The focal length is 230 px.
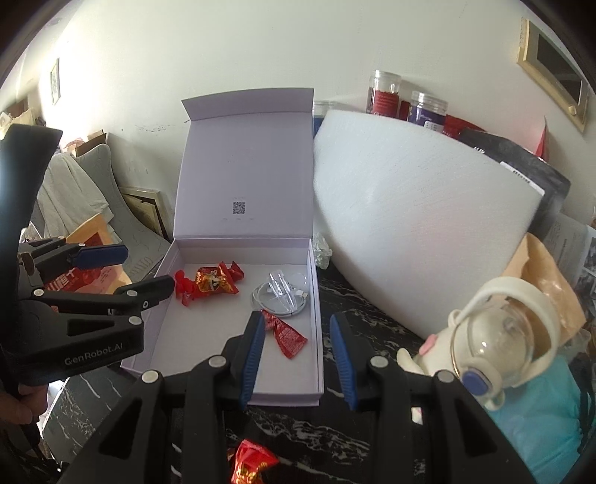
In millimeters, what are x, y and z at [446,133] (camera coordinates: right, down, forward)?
(271, -223, 302)

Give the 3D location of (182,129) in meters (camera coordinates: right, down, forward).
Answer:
(-0.344, -0.389, 0.552)

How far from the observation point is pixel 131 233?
756 mm

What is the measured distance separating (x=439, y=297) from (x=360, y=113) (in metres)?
0.26

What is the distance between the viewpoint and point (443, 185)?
19.6 cm

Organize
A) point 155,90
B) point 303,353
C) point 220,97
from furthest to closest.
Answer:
point 155,90
point 220,97
point 303,353

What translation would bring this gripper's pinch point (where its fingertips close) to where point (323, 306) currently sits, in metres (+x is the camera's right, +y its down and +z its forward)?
(0.037, 0.033, 0.193)

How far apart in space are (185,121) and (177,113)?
4.4 centimetres

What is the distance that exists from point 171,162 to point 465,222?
0.81 metres

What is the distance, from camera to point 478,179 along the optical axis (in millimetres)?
167

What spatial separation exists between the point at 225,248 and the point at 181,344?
160 millimetres

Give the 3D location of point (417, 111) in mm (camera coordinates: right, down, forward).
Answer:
(175, -211, 246)

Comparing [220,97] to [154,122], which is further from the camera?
[154,122]

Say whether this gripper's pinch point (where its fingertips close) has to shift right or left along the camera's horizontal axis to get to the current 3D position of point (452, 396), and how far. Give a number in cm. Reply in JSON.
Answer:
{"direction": "right", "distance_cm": 5.2}

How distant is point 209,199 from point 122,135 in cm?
78.1

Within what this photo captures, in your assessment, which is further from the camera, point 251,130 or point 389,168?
point 251,130

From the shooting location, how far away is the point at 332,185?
312 millimetres

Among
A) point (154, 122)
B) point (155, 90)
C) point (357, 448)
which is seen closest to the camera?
point (357, 448)

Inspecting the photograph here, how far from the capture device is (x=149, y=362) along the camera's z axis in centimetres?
23.3

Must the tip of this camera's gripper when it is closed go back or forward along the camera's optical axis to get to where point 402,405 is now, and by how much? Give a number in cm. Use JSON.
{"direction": "back", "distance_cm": 7.5}

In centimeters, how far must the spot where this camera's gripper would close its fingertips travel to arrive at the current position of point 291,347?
15.5

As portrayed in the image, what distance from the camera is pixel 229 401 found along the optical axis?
65 mm

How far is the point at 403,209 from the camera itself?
0.24 metres

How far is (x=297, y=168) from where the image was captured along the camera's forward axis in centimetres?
33.5

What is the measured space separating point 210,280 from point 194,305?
5.1 centimetres

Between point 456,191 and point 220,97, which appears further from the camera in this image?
point 220,97

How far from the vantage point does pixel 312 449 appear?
0.591 ft
